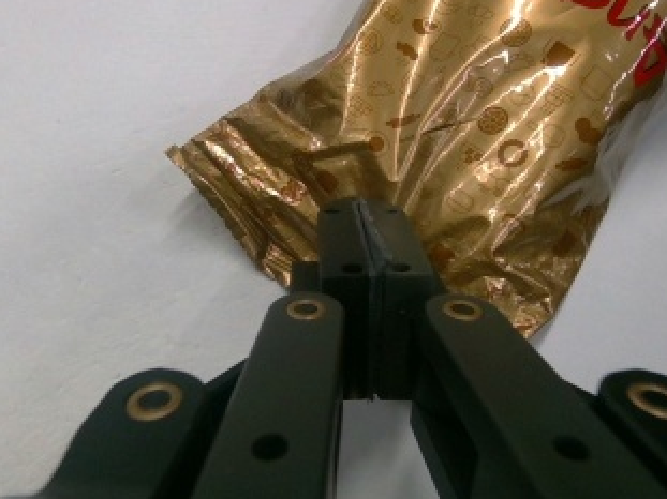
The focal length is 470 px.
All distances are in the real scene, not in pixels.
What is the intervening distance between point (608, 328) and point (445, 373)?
0.069 m

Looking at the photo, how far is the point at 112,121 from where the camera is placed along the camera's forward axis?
131mm

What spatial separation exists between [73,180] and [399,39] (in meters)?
0.089

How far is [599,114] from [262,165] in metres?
0.071

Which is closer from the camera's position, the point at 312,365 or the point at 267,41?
the point at 312,365

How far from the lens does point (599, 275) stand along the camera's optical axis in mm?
120

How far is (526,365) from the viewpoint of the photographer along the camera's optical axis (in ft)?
0.203

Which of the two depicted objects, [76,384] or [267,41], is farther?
[267,41]

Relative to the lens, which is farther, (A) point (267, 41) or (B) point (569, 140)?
(A) point (267, 41)

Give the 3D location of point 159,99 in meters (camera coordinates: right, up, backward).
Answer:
(-0.051, 0.044, -0.136)

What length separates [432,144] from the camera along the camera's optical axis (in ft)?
0.329

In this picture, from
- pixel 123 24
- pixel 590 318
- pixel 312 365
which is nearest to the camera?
pixel 312 365

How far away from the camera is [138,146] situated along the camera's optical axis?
12.7 cm

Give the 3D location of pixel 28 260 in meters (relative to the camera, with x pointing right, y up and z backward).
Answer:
(-0.072, -0.003, -0.109)

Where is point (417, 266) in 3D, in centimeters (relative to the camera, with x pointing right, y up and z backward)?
(1.4, -0.3, -8.0)

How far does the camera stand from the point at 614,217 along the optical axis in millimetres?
128

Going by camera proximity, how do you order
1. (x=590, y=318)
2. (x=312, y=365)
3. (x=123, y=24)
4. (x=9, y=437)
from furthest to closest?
(x=123, y=24), (x=590, y=318), (x=9, y=437), (x=312, y=365)

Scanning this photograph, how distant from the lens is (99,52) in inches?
5.62

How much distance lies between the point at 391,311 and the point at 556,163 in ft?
0.160

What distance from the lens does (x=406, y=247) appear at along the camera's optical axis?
0.086 meters

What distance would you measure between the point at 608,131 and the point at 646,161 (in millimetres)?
57

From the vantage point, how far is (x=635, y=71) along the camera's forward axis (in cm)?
9.6

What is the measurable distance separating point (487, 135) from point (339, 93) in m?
0.033
